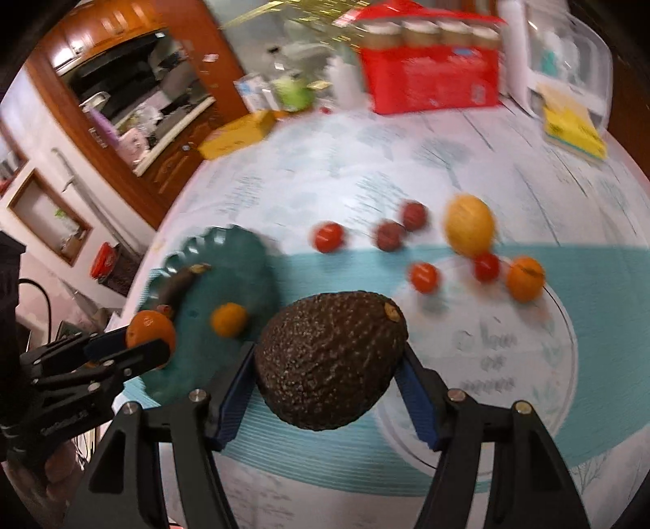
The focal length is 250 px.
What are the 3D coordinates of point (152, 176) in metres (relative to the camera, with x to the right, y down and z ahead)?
(-0.937, -0.557, 1.014)

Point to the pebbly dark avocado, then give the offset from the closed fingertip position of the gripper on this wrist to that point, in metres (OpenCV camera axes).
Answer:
(331, 358), offset (0.001, -0.008, -0.041)

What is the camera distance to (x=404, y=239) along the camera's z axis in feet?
0.806

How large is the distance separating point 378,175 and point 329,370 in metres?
0.288

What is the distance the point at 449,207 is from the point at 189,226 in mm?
415

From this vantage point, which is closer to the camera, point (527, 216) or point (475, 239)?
point (475, 239)

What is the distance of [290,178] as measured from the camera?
36.5 cm

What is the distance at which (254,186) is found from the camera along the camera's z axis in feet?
1.267

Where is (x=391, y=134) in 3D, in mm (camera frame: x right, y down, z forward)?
(109, -244, 355)

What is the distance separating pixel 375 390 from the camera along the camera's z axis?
92 mm

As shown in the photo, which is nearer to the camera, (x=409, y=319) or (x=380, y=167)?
(x=409, y=319)

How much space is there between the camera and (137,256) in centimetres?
118.5

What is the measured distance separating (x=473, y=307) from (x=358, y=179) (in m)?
0.219

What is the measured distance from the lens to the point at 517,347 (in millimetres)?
158

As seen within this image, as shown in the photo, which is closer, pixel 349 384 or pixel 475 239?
pixel 349 384

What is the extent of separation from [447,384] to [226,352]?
0.210 metres

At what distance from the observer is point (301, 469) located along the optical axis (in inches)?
6.43

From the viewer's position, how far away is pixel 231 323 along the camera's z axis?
0.738ft
